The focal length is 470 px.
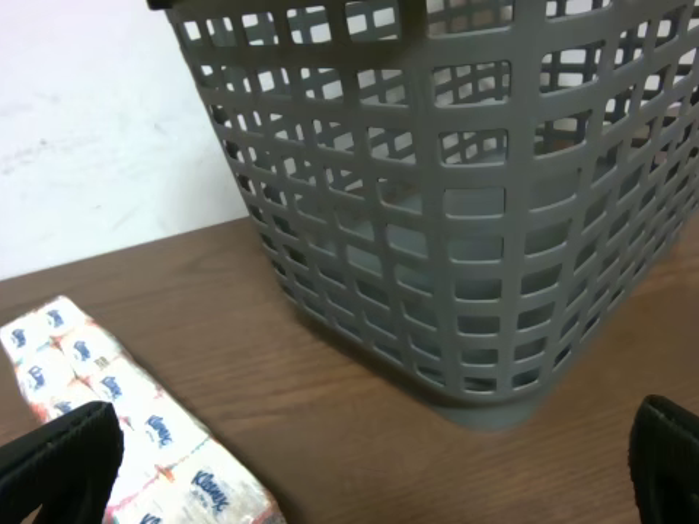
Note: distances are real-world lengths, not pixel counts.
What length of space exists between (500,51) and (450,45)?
0.015 metres

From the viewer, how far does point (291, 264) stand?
316 mm

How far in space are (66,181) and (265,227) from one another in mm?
360

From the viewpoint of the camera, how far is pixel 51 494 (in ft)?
0.243

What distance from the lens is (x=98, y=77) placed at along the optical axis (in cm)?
50.3

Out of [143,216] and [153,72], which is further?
[143,216]

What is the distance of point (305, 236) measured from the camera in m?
0.279

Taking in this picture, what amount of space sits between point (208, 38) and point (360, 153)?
4.11 inches

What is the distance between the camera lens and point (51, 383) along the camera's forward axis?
0.279m

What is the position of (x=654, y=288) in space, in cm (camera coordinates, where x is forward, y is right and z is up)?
(37.7, 24.3, -2.1)

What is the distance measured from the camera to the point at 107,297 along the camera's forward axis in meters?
0.496

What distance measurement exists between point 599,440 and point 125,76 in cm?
54.7

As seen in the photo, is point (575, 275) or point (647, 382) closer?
point (575, 275)

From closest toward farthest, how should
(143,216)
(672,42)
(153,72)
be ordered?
(672,42), (153,72), (143,216)

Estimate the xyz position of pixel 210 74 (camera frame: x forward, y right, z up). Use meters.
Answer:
(0.254, -0.075, 0.101)

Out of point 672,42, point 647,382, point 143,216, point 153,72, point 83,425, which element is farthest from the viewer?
point 143,216

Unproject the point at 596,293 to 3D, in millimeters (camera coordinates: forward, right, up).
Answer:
(271, 141, -18)

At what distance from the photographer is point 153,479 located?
0.207 metres

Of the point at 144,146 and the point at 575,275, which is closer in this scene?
the point at 575,275

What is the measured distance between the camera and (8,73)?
47.9 cm

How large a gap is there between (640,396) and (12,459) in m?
0.325

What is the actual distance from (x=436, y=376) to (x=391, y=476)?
6.3cm

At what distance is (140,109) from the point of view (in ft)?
1.734
